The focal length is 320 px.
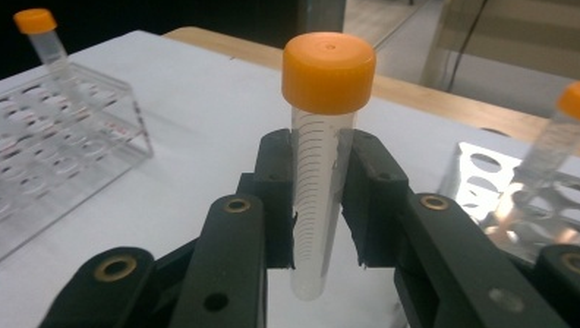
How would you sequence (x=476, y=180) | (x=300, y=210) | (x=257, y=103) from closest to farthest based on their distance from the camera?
(x=300, y=210) → (x=476, y=180) → (x=257, y=103)

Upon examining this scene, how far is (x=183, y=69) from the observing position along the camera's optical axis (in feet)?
1.399

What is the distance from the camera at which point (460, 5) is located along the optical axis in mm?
1222

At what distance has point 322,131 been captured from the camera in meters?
0.066

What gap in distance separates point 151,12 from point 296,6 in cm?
60.1

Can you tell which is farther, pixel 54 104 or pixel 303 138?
pixel 54 104

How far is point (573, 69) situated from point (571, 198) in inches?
53.29

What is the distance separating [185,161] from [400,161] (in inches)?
7.81

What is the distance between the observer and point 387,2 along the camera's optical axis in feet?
9.796

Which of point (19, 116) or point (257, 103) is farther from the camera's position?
point (257, 103)

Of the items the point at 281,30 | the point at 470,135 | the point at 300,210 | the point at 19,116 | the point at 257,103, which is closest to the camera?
the point at 300,210

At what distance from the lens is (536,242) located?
0.465 ft

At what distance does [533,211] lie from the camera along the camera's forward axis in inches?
6.21

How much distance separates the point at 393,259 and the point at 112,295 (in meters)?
0.064

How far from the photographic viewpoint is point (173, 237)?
0.233 metres

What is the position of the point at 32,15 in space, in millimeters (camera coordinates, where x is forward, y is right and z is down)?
(226, -183, -106)

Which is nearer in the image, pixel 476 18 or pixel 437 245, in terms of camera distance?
pixel 437 245

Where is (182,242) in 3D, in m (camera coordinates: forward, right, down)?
(0.230, -0.077, 0.056)

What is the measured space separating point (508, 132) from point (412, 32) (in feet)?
7.758

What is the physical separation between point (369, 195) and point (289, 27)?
1.520 metres

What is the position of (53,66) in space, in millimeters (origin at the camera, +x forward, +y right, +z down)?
(251, -187, -77)

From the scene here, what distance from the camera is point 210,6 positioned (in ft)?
4.363

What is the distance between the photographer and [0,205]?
0.213 metres
